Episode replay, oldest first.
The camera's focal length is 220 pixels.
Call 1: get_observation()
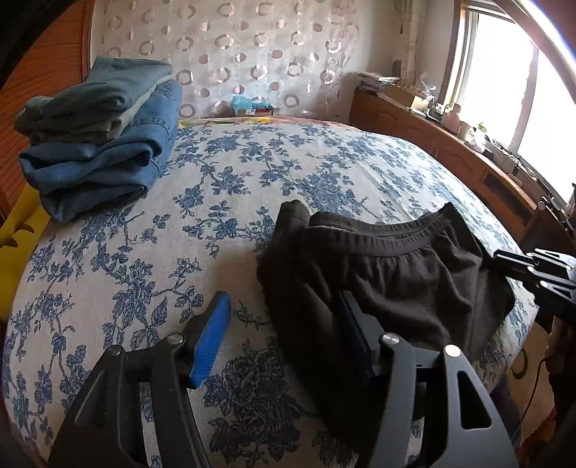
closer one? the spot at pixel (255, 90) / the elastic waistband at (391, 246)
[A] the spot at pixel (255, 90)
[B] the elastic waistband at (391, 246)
B
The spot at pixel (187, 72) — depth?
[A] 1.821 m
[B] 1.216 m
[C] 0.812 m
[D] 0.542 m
B
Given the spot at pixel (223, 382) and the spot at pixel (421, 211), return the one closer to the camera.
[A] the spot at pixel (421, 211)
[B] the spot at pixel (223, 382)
B
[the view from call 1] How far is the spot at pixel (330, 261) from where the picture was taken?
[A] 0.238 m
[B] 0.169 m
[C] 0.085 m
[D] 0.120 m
D
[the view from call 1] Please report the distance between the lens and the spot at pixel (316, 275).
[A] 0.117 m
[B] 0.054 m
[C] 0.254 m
A
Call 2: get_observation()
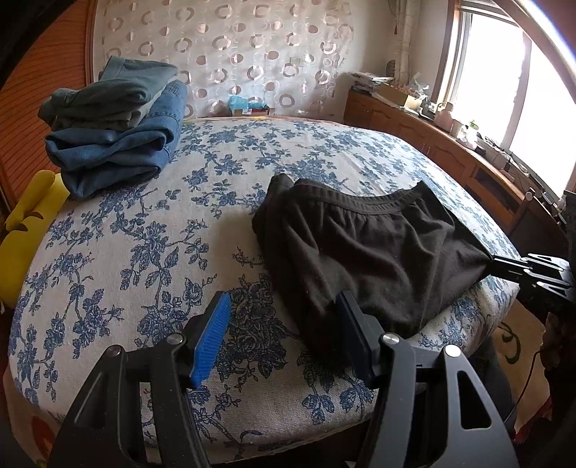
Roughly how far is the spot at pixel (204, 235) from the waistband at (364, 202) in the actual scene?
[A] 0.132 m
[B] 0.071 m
A
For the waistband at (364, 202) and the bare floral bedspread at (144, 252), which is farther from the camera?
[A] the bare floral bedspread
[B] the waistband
B
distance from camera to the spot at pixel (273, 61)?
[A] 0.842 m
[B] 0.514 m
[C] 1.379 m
C
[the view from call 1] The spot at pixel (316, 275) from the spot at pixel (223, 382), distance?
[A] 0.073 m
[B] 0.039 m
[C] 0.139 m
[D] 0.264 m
A
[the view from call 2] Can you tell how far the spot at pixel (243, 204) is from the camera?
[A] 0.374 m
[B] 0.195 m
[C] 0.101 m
B
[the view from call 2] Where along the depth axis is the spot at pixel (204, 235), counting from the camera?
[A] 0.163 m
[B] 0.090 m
A
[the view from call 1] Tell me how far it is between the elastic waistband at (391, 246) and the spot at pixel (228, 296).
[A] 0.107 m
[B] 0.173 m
A
